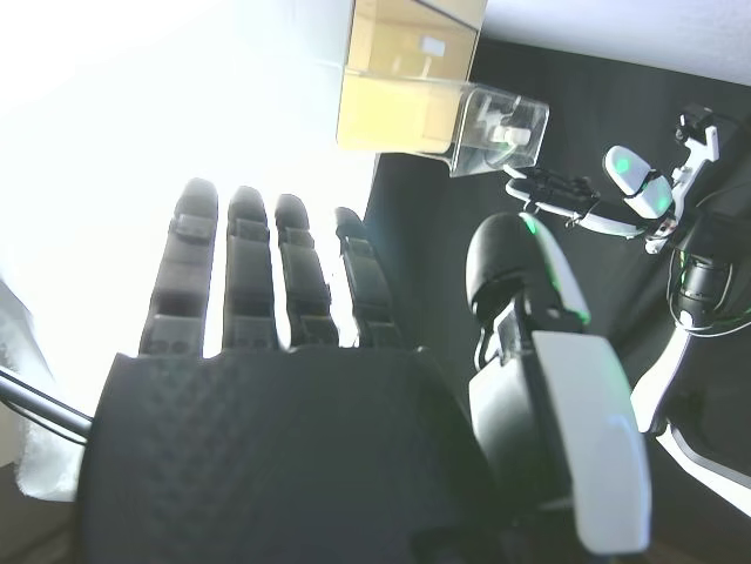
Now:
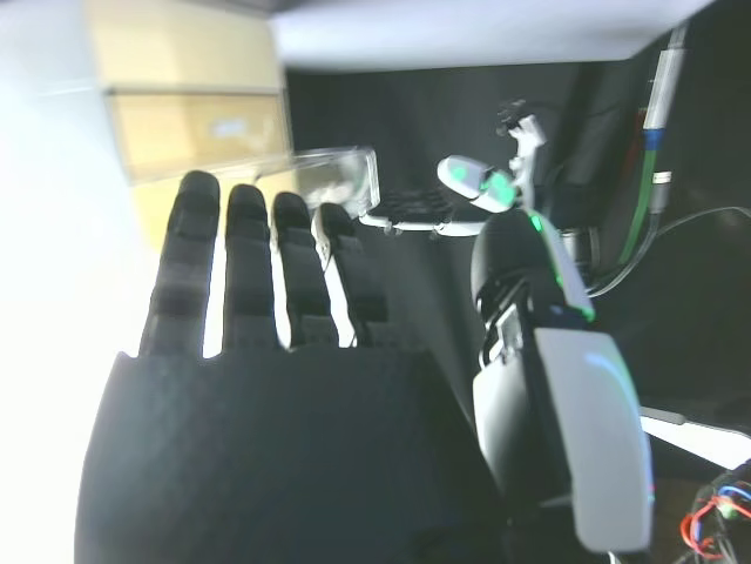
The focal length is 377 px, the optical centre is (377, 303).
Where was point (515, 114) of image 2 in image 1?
[701, 121]
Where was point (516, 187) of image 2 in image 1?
[671, 198]
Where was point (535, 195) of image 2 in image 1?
[683, 213]
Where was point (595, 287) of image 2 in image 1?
[709, 327]
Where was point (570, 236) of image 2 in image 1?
[703, 267]
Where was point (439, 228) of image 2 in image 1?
[575, 217]
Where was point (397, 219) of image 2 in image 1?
[538, 197]
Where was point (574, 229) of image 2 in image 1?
[711, 261]
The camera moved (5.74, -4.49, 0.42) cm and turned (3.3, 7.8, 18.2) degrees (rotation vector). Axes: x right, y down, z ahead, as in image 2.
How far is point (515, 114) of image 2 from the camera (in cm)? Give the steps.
Match in image 1: (701, 121)
Lens distortion: too large to triangulate
Depth by eye ≈ 42.7 cm
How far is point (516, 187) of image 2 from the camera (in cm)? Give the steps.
Match in image 1: (671, 198)
Lens distortion: too large to triangulate
Depth by eye ≈ 48.0 cm
